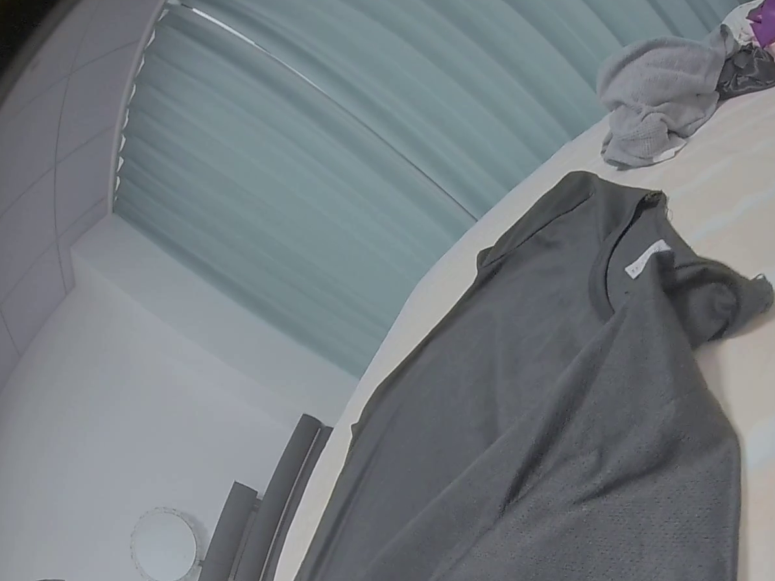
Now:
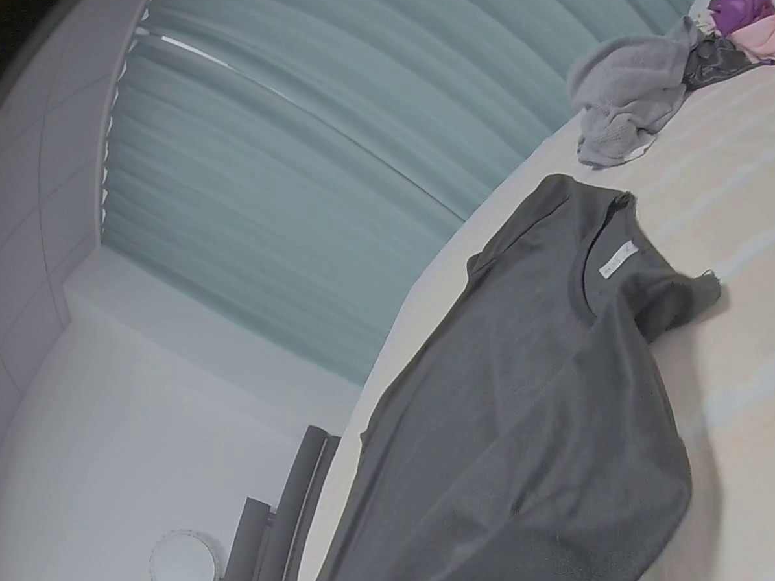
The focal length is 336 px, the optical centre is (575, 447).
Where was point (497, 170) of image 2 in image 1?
[514, 171]
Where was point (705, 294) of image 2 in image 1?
[756, 300]
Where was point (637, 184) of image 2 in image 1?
[668, 184]
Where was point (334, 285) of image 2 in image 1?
[340, 274]
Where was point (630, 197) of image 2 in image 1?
[661, 196]
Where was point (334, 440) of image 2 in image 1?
[326, 430]
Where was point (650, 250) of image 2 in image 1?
[684, 250]
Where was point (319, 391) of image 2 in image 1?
[316, 380]
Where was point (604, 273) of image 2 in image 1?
[631, 272]
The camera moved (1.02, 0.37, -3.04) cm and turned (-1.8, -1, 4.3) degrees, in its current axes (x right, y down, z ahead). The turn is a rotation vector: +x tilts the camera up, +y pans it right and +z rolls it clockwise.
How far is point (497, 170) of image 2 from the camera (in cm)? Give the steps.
Same point in image 1: (514, 171)
Lens distortion: too large to triangulate
Estimated depth ≈ 123.2 cm
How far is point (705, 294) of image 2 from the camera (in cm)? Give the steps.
Same point in image 1: (756, 300)
Lens distortion: too large to triangulate
Estimated depth ≈ 15.3 cm
